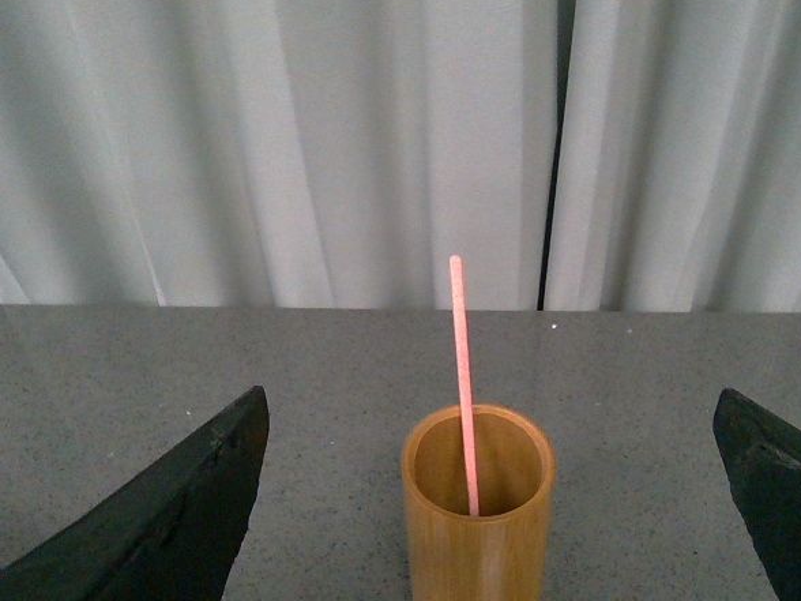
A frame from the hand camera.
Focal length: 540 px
Question: By how much should the gripper move forward to bring its tips level with the single pinkish-red chopstick seen at <463, 376>?
Answer: 16.2 cm

